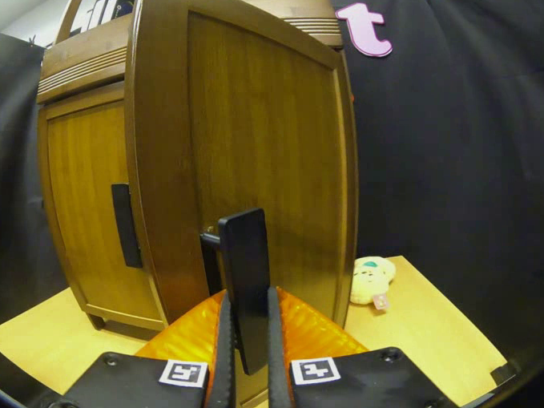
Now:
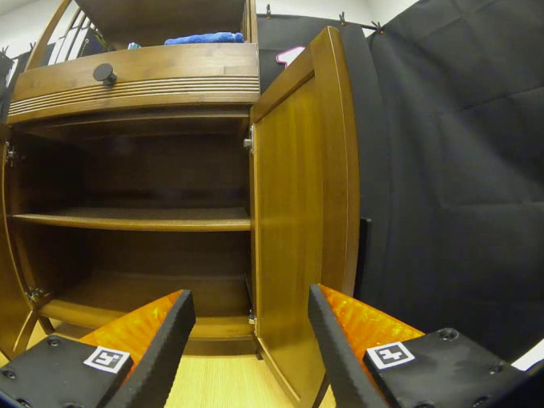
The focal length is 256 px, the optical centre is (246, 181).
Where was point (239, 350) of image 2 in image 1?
hidden
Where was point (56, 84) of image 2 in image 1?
[88, 51]
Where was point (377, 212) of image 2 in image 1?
[458, 183]
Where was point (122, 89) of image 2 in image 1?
hidden
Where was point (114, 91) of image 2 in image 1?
hidden
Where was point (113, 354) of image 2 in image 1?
on the gripper
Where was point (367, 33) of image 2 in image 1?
out of view
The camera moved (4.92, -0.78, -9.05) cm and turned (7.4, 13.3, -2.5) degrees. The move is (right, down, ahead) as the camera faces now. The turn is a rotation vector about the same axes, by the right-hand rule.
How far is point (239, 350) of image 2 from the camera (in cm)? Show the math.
In image 1: hidden, so can't triangulate
Estimated depth ~ 47.0 cm
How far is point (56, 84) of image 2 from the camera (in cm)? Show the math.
In image 1: (88, 51)
Lens distortion: too large to triangulate
Estimated depth ~ 38.5 cm
